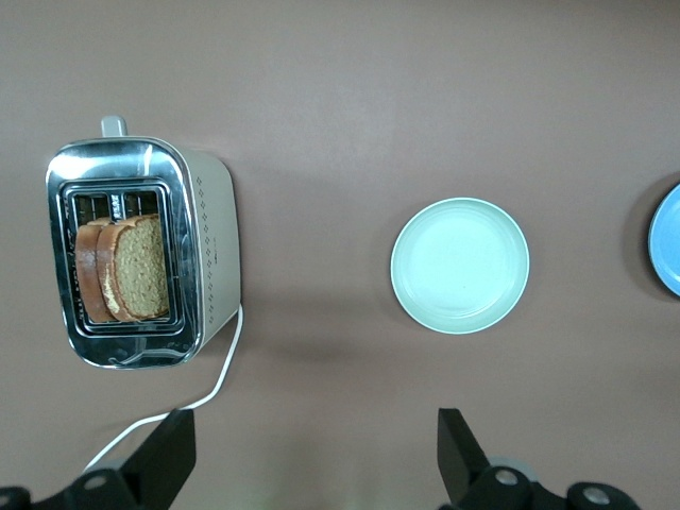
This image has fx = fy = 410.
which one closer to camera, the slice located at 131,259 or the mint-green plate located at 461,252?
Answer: the slice
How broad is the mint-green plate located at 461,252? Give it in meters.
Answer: approximately 0.198 m
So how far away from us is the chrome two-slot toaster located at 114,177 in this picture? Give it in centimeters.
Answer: approximately 41.6 cm
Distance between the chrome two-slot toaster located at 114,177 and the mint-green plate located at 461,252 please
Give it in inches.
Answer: approximately 17.8 in
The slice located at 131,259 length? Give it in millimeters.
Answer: approximately 102 mm
